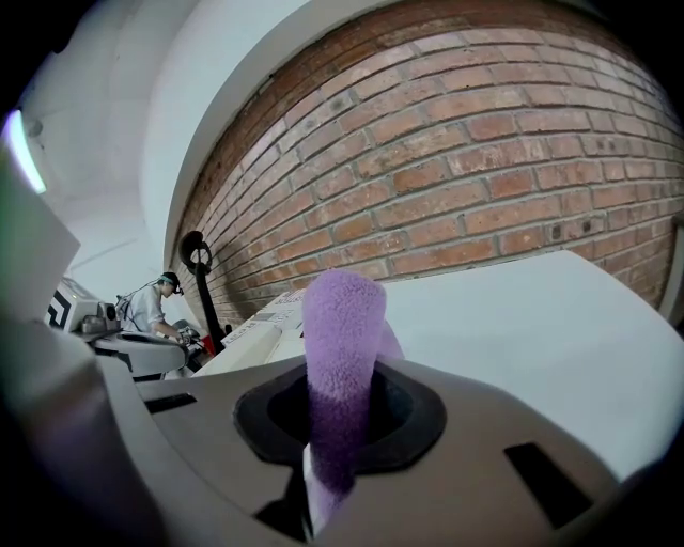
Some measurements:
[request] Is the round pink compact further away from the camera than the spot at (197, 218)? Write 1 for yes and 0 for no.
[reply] not in view
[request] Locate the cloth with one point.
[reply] (342, 342)
